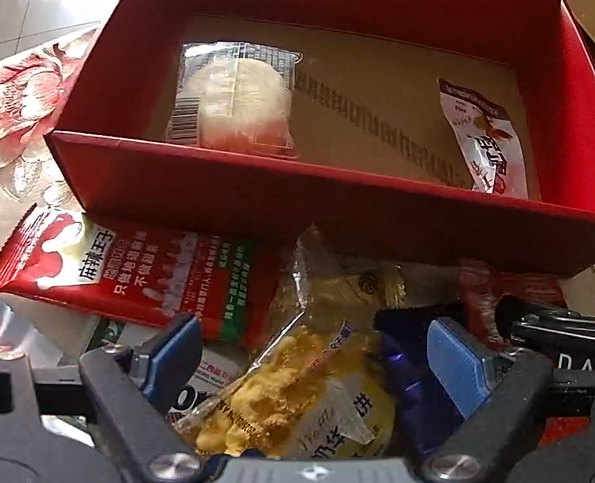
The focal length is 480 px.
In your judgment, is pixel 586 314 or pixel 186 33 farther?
pixel 186 33

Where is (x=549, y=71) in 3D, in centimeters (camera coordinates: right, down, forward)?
(17.2, -11.4, 27.9)

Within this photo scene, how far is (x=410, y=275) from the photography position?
24.0cm

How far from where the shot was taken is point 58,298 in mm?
191

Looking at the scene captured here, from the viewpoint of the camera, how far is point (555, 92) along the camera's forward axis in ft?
0.897

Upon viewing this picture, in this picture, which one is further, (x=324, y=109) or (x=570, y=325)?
(x=324, y=109)

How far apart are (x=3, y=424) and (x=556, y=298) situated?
0.836 feet

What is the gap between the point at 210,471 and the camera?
6.4cm

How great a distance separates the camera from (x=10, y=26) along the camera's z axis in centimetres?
66.2

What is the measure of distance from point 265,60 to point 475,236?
13.7 centimetres

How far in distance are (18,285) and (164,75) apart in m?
0.156

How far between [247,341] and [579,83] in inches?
9.52

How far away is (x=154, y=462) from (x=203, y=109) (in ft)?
0.597

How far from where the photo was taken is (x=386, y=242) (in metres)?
0.225

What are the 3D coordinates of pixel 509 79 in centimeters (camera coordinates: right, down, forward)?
(15.3, -11.6, 30.9)

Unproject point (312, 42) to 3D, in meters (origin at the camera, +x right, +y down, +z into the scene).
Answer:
(0.010, -0.134, 0.303)

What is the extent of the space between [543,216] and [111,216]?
0.203 metres

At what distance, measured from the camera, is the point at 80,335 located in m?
0.196

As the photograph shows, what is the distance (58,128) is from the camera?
0.179 meters

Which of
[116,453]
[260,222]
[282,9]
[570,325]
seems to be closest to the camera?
[116,453]

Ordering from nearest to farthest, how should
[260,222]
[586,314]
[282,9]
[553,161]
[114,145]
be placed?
[114,145]
[260,222]
[586,314]
[553,161]
[282,9]

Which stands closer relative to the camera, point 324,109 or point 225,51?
point 225,51

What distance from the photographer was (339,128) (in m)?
0.273
